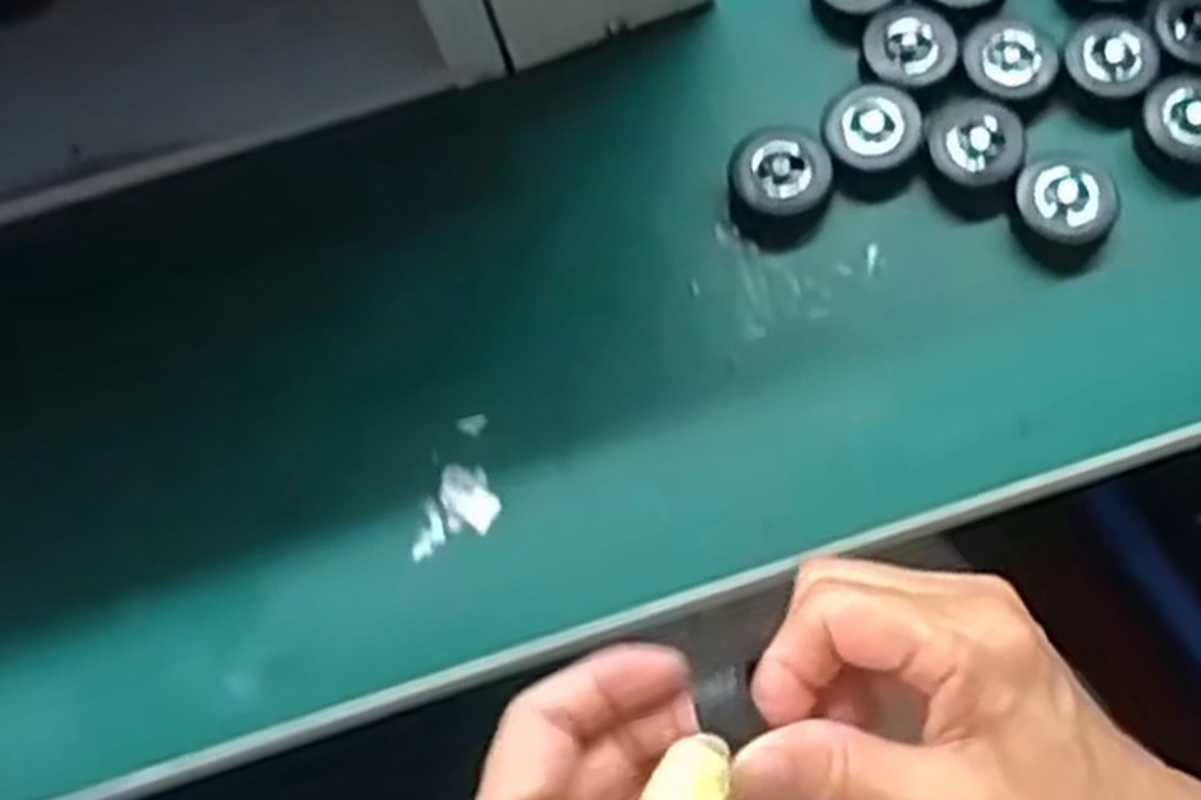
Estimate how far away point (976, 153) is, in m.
0.455
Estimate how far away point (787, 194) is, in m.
0.450
